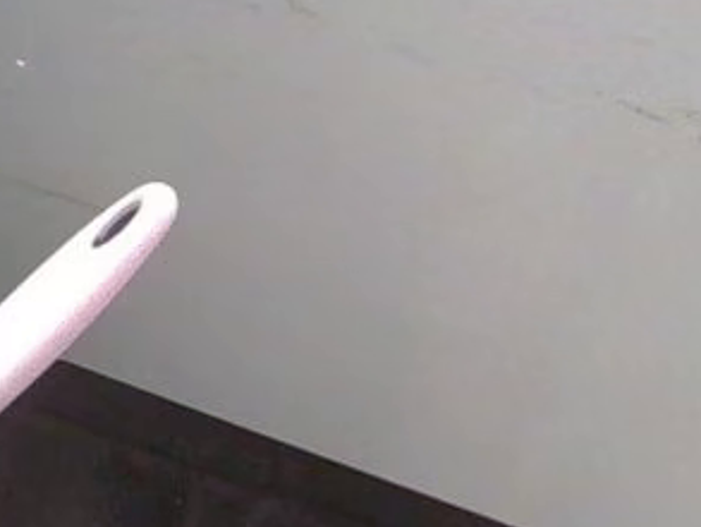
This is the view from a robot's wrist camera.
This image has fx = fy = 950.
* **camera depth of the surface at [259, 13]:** 655mm
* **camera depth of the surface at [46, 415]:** 372mm
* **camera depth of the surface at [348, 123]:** 673mm
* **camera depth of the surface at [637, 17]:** 625mm
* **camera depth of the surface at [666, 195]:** 661mm
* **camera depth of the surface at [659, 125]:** 645mm
